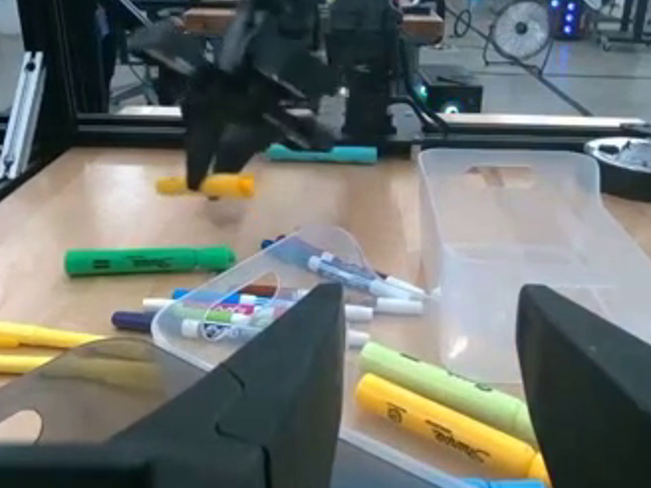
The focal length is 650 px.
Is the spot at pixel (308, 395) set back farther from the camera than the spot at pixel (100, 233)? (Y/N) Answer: N
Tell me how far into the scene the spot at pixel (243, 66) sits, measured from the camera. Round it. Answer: 49 cm
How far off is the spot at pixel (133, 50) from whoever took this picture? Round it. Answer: 45 cm
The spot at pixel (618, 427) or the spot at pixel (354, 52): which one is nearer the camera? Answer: The spot at pixel (618, 427)
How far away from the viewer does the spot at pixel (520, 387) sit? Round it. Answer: 37 cm
